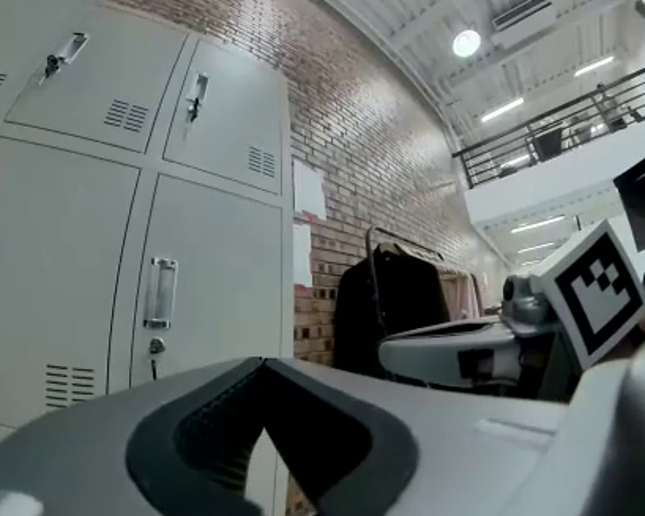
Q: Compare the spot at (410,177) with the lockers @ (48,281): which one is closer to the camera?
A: lockers @ (48,281)
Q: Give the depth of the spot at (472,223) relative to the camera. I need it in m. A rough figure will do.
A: 4.2
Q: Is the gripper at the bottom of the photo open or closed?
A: The gripper looks closed, with its dark fingers meeting at the tips.
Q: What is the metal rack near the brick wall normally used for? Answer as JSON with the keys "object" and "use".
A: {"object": "metal rack", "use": "hanging clothes"}
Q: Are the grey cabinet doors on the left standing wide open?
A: No, the cabinet doors are shut.
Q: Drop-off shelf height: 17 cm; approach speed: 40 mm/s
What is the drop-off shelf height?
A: 17 cm
